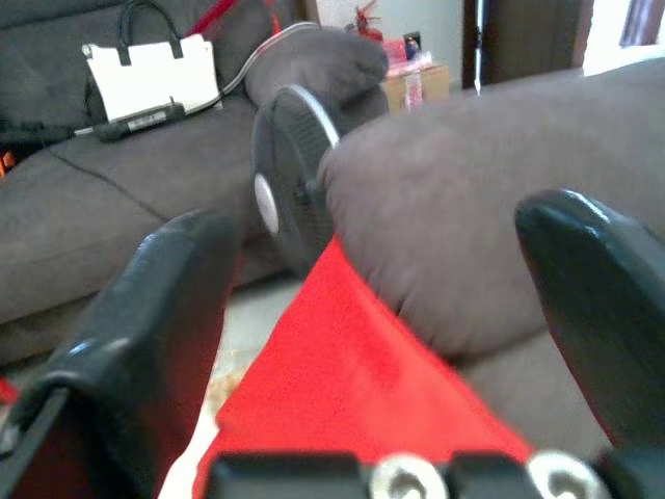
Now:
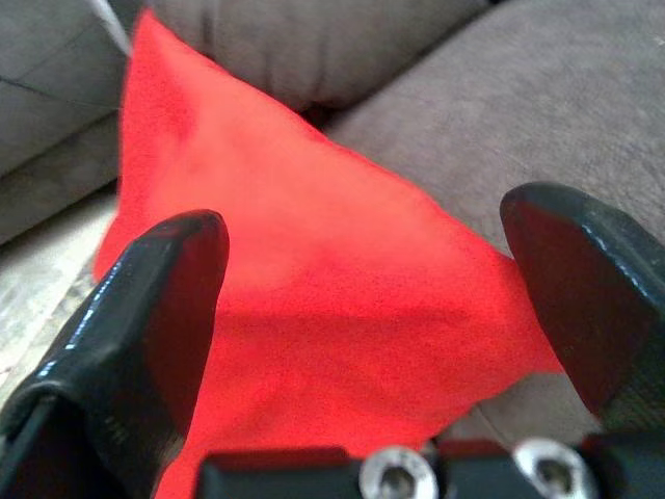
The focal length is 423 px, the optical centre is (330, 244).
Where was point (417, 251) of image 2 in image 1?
out of view
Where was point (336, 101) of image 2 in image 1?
[471, 355]
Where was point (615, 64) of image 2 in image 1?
out of view
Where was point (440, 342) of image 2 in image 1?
out of view
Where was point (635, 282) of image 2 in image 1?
on the gripper
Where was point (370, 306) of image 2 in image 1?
out of view
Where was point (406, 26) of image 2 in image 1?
[524, 320]
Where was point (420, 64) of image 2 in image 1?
[528, 342]
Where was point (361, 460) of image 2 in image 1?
on the gripper
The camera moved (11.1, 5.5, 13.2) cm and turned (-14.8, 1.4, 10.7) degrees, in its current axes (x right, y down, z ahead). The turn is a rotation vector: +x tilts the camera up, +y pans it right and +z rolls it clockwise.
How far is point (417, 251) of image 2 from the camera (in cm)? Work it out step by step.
Same point in image 1: out of view, so can't triangulate
Estimated depth ~ 11.6 cm
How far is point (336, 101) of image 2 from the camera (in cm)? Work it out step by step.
Same point in image 1: (471, 355)
Lens distortion: small
Corrected for the turn = (471, 355) rotated by (14.8, -1.4, -10.7) degrees = (464, 218)
Disparity in x = 464 - 336 = 128 px
Pixels from centre = 464 - 330 = 134 px
Depth = (focal length * move right - pixels from centre * move ahead) / disparity = (423 * 11.1 - 134 * 13.2) / 128 = (4695.3 - 1768.8) / 128 = 2926.5 / 128 = 22.9 cm
